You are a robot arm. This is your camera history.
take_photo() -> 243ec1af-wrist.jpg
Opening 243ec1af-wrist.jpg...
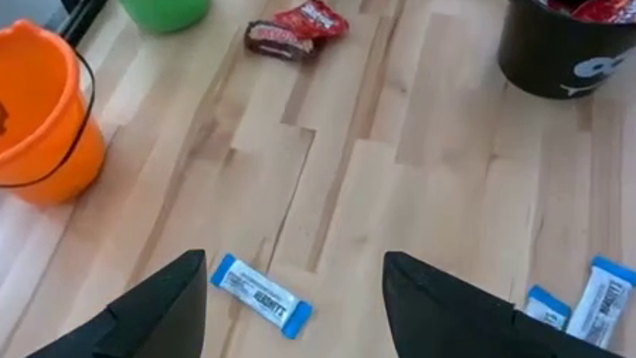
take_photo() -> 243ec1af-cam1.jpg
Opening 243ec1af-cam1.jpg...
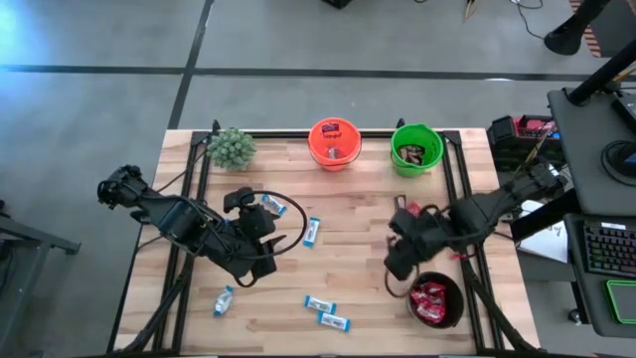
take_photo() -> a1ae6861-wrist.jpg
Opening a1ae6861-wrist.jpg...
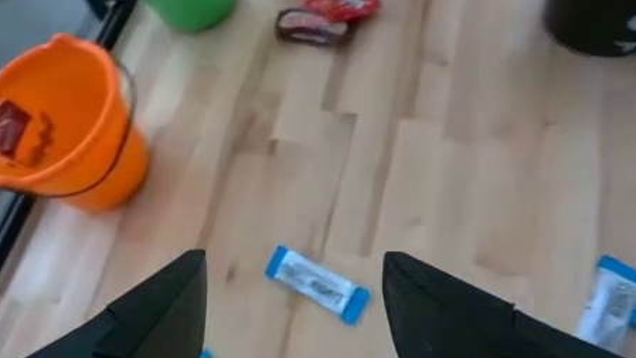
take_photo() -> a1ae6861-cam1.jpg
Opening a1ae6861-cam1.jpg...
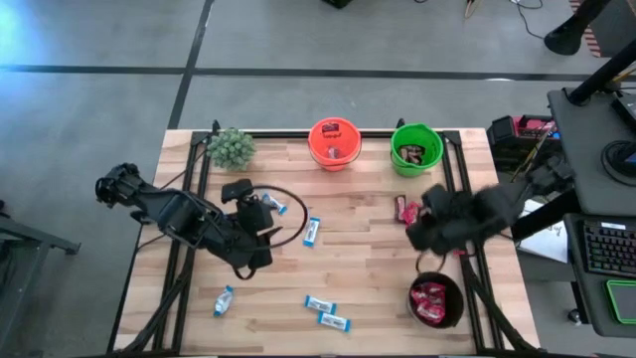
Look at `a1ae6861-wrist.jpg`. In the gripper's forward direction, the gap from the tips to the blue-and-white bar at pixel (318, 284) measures 264 millimeters.
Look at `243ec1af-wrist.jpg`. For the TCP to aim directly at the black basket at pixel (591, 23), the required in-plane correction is 267 millimeters right and 57 millimeters up.
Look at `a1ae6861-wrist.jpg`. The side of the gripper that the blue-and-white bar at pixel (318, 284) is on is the right.
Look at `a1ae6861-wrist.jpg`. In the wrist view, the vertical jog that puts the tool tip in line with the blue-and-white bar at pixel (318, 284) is 166 millimeters down.
